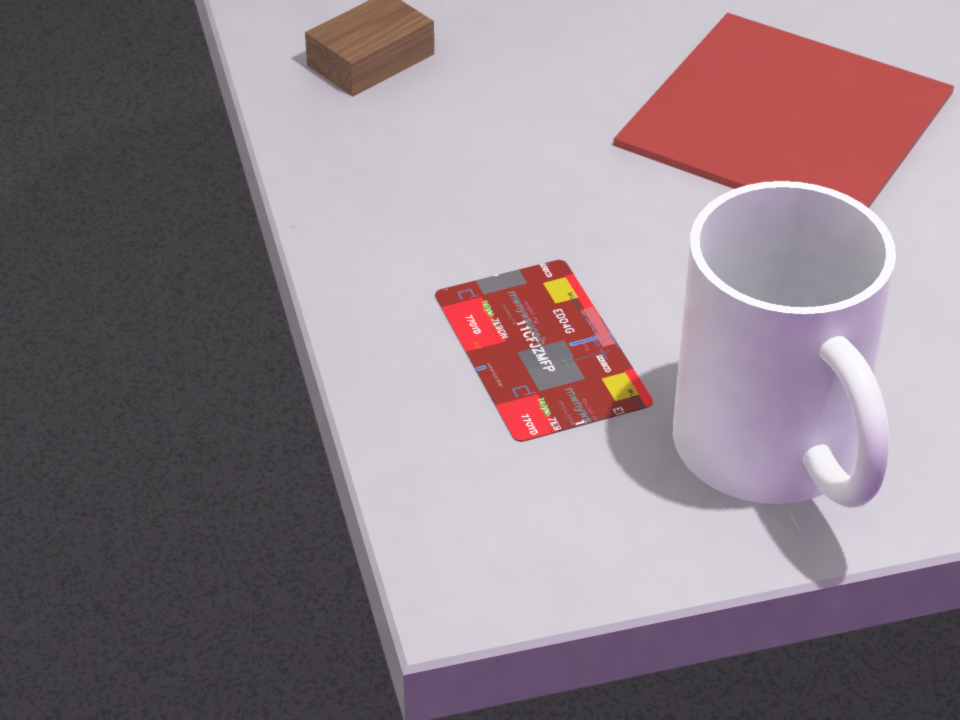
Is the card at x=542, y=350 in front of the spot at x=157, y=103, as seen from the camera?
yep
What's the depth of the tile at x=784, y=113 in this frame, in centimeters? Number only.
87.6
How far away from the viewer does the mug at x=784, y=360 sit, in centimeters? Number only.
67.4
Compute the depth of the block at x=369, y=44 in camera coordinates. [centimeters] Number only.
88.8
Tell me the distance between the camera and the spot at x=882, y=244. [centimeters] Number only.
68.8
camera distance: the spot at x=934, y=89 less than the spot at x=838, y=376?
nope
What's the depth of the spot at x=880, y=213 in this frame, in centimeters? Number only.
83.4
